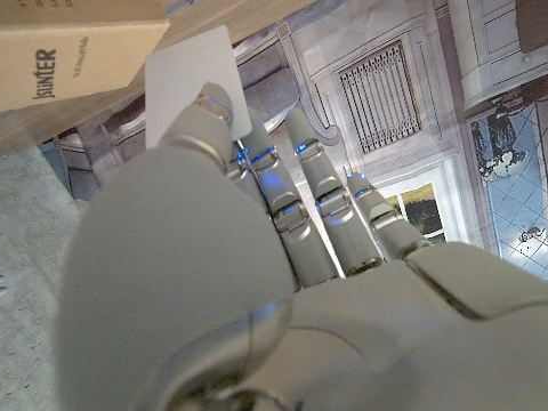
1. Estimate the distance between the camera and the box seen at (6, 57). [inches] A rough figure will do.
Measured from the camera, the box seen at (6, 57) is 7 inches away.
2. How far off is point (128, 136) from whoever took this picture in inches? A rough figure will do.
The camera sees point (128, 136) at a depth of 32 inches.
3. between point (18, 276) and point (306, 37) which is further from camera
Of point (18, 276) and point (306, 37), the one with the larger depth is point (18, 276).
4. which one closer to camera, point (270, 85) or point (122, 59)?
Of point (270, 85) and point (122, 59), nearest the camera position is point (122, 59).
5. Please report the distance between the lens and point (364, 35). [inches] A rough figure will do.
Relative to the camera, point (364, 35) sits at a depth of 22 inches.
